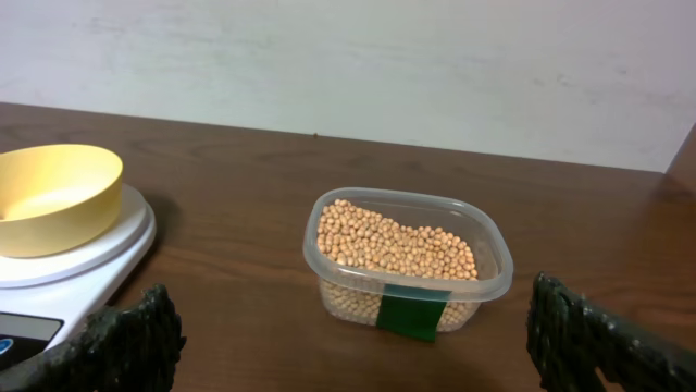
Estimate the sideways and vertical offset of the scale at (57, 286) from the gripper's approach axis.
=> Left by 21.9 cm / down by 10.3 cm.
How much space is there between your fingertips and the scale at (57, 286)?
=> 27.9 cm.
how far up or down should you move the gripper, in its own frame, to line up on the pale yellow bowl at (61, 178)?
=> Down by 4.9 cm.
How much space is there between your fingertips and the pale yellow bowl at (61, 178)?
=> 35.0 cm.
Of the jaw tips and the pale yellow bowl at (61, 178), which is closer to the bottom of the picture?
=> The jaw tips.
